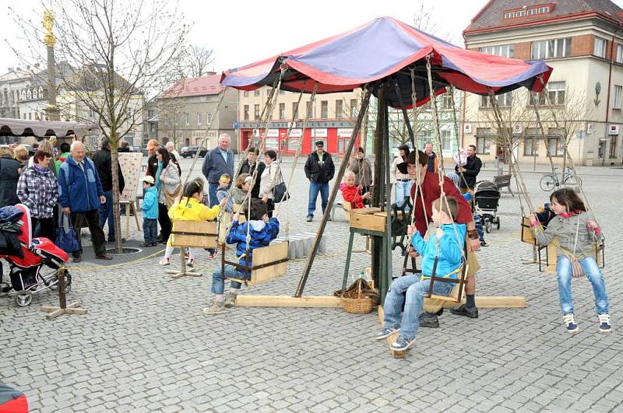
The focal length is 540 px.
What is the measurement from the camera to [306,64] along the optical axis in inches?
212

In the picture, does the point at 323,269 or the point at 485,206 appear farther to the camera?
the point at 485,206

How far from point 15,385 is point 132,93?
252 inches

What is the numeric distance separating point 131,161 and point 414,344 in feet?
27.1

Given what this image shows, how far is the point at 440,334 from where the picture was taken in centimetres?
559

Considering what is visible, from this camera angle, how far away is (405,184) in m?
13.6

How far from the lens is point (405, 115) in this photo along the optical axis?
7.11 metres

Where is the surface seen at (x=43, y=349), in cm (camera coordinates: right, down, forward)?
(-253, 135, 506)

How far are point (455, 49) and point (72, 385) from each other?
192 inches

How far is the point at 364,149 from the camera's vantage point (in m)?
11.9

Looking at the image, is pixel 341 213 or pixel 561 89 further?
pixel 561 89

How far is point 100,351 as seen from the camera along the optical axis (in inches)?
197

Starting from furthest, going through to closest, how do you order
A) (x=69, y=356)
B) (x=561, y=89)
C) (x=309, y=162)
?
(x=561, y=89), (x=309, y=162), (x=69, y=356)

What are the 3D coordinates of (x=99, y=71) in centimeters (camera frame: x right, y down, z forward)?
(-362, -230, 916)

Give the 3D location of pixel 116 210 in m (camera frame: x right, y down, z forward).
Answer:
(-3.43, 0.07, 9.45)

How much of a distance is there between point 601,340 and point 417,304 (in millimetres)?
2095

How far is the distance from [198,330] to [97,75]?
5.82 meters

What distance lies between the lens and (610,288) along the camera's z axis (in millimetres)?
7250

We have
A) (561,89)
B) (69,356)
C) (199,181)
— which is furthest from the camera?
(561,89)

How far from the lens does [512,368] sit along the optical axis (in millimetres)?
4711

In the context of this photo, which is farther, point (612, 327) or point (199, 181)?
point (199, 181)

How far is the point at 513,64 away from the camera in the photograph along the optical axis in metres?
5.62

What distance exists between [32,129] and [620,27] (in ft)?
145
